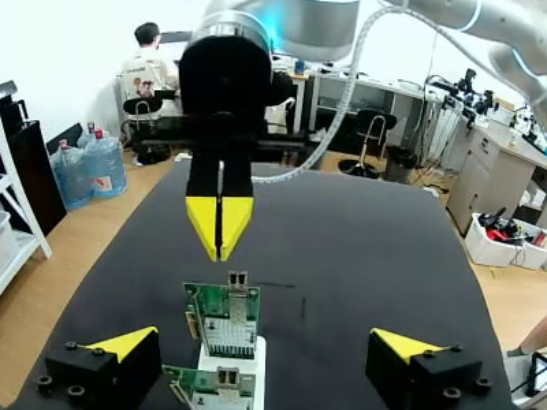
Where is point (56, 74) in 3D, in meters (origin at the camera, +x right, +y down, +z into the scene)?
(-1.645, -1.058, 1.584)

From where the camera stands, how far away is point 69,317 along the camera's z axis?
317mm

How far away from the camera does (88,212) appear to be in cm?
168.5

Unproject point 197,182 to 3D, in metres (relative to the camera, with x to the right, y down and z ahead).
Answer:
(-0.055, -0.017, 0.205)

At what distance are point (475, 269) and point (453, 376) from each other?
192.8 cm

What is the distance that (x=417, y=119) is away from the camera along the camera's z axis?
7.853 feet

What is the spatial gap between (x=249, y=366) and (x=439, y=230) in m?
0.49

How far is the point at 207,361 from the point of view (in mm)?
301

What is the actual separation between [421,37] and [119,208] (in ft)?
10.27

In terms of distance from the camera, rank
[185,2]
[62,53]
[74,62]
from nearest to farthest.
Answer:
[62,53]
[74,62]
[185,2]

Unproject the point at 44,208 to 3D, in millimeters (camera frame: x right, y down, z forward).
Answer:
(-1468, -11, 1422)

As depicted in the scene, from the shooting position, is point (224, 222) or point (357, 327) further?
point (357, 327)

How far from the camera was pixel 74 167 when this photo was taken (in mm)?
1582

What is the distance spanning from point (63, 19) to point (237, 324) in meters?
2.54

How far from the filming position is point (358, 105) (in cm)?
258.8

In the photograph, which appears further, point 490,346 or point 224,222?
point 490,346

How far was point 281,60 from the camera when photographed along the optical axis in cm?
234.0

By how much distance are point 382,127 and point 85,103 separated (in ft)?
8.05

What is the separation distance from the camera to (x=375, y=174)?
7.611ft

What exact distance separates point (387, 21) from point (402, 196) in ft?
8.40

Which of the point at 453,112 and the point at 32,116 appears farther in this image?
the point at 453,112

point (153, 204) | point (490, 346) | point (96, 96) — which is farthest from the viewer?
point (96, 96)

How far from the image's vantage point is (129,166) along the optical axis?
224.1cm
